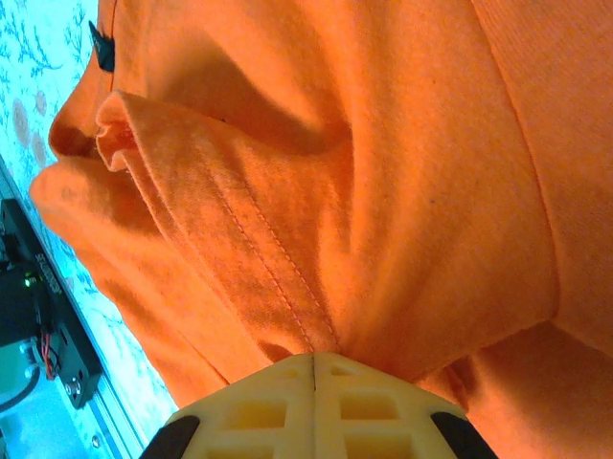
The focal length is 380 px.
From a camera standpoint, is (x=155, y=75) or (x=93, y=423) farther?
(x=93, y=423)

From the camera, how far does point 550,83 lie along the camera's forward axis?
7.3 centimetres

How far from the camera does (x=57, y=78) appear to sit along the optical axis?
24.1cm

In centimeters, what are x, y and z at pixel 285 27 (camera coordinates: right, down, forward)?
(-0.7, -5.9, 10.9)

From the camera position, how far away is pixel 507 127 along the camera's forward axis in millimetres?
79

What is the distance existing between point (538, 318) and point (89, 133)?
0.234 metres

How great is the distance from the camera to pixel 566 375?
82mm

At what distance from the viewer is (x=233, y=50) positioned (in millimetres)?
124

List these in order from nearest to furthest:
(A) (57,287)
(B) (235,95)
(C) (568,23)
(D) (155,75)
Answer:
(C) (568,23), (B) (235,95), (D) (155,75), (A) (57,287)

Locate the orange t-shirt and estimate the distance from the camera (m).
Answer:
(383, 190), 0.091 m

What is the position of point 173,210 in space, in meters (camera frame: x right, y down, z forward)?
(-0.038, -0.005, 0.104)

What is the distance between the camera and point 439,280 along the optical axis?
3.46 inches

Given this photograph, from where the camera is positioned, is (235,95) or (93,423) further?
(93,423)

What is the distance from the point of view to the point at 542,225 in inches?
3.13

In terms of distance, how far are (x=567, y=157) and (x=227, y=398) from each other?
0.081 meters

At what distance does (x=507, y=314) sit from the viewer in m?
0.084

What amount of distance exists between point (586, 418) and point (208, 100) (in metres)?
0.143

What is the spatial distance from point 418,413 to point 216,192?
0.241ft
